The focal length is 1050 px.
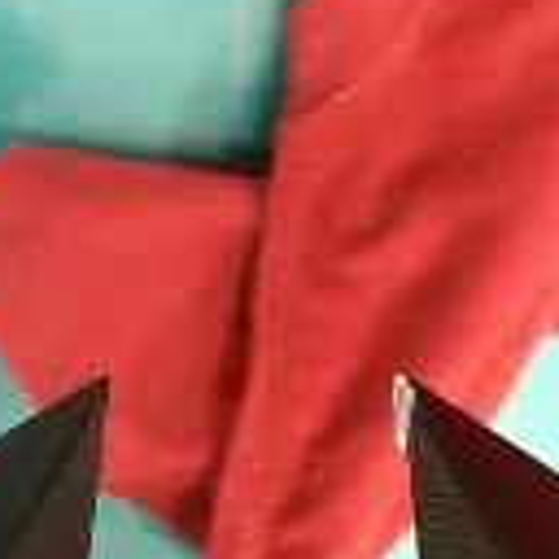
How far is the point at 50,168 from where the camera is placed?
234 mm

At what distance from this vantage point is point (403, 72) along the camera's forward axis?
27.2 centimetres

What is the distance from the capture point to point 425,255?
294 mm

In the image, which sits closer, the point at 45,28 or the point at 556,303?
the point at 45,28

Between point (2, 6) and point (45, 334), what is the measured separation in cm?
7.9

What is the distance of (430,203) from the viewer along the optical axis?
0.289 metres

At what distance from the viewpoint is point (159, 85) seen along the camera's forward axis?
9.50 inches

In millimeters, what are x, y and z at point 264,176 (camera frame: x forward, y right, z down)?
(268, -4, -26)

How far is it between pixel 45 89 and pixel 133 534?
0.134 metres

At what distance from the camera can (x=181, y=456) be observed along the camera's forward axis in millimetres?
289

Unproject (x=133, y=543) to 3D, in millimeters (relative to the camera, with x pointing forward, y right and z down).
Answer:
(300, -42, 75)

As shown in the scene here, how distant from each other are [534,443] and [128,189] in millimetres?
189

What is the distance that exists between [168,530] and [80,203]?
0.369 feet

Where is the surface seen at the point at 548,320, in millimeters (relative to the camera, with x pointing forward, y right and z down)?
(325, 82, 13)

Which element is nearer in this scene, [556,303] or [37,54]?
[37,54]

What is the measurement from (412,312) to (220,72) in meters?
0.093

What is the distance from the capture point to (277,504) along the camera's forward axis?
30.8cm

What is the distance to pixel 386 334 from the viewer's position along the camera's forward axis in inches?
11.70

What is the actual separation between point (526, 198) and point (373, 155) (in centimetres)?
4.8

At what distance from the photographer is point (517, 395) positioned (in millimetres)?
348
